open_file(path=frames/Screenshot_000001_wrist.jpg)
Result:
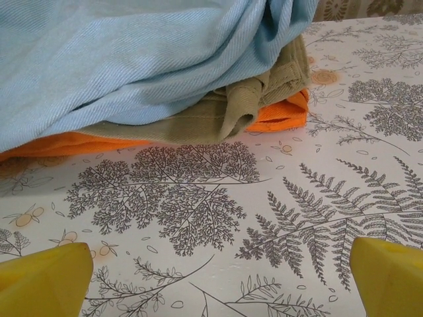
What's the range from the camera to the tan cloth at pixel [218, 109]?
It's 17.7 cm away.
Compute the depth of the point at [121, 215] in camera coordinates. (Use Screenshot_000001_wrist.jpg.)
I'd say 19.0 cm.
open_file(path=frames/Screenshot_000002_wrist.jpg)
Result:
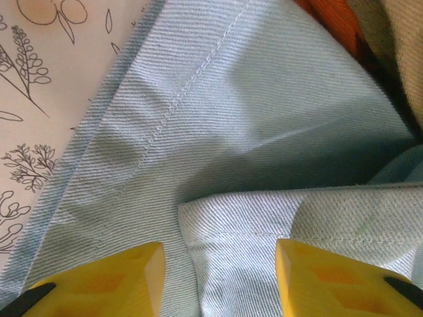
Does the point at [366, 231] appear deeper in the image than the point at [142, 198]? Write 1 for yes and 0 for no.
0
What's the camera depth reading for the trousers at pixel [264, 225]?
Its depth is about 10.2 cm.
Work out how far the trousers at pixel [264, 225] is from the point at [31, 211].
I get 9.1 cm.
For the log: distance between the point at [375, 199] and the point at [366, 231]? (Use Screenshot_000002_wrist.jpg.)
Close to 1.2 cm.
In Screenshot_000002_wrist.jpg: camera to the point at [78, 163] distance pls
The point at [78, 163] sits about 10.2 cm away.
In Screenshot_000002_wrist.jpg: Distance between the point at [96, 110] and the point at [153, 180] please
That's roughly 3.8 cm.
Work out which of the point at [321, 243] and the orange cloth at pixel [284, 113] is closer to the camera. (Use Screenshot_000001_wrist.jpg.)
It's the point at [321, 243].
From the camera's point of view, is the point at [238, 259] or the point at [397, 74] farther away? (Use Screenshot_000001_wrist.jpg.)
That would be the point at [397, 74].
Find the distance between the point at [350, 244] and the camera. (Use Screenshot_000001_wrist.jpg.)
Its depth is about 15.8 cm.
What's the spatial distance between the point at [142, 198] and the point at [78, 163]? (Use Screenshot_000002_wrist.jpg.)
My estimate is 3.0 cm.
